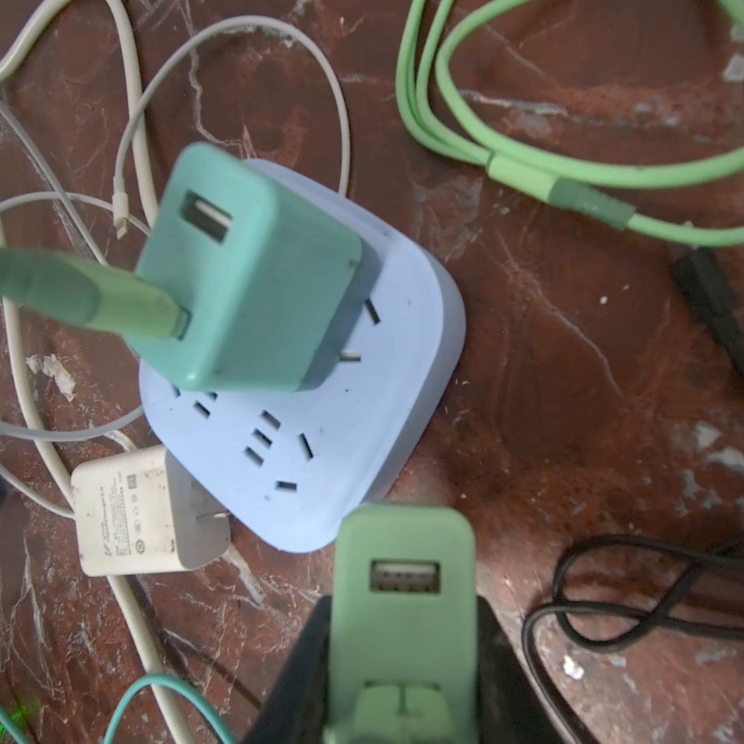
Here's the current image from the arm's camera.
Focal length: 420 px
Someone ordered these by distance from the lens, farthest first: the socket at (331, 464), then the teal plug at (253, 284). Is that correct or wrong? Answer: correct
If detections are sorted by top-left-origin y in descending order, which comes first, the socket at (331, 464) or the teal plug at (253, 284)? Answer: the socket
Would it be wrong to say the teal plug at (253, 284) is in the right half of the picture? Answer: yes
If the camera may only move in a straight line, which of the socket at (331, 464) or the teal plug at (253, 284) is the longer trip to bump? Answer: the socket
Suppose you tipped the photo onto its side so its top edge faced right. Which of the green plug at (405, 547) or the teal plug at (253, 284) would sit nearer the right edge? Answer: the teal plug
